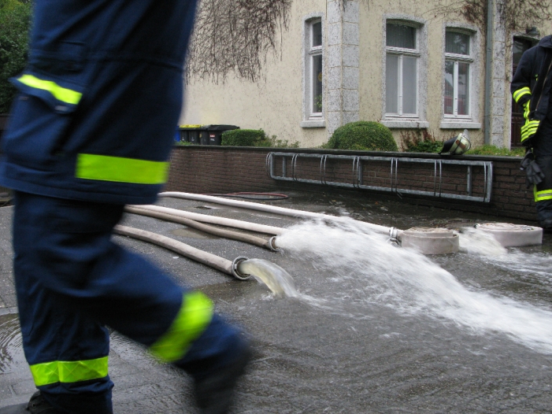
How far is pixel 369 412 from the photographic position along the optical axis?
2557 mm

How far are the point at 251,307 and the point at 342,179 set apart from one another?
6.70 meters

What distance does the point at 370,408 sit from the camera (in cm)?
259

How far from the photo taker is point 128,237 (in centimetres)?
648

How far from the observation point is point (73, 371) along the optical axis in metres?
2.06

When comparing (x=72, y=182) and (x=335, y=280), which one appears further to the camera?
(x=335, y=280)

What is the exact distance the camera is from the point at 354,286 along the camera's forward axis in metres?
4.59

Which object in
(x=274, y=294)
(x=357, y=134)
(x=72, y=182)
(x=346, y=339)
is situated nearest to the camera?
(x=72, y=182)

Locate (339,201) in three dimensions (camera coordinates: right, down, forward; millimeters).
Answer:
(987, -79, 9940)

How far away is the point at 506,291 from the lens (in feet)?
14.7

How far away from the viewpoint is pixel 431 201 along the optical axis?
9.04 m

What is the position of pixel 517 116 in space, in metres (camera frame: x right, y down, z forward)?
(6.81, -2.54, 18.07)

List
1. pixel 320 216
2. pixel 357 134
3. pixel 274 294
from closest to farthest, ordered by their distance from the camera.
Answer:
pixel 274 294 < pixel 320 216 < pixel 357 134

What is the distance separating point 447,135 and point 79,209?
15.3 metres

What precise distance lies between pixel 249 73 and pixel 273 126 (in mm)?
1884

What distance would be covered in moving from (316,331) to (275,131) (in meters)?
13.2

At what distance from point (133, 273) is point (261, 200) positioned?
8.69 metres

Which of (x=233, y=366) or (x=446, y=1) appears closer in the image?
(x=233, y=366)

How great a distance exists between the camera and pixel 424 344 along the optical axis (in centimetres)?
336

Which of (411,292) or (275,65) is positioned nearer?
(411,292)

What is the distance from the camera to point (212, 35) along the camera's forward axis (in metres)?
18.8

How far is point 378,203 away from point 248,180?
4.17 m

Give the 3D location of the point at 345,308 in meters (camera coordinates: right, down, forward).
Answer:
(0.44, 0.64, 4.04)
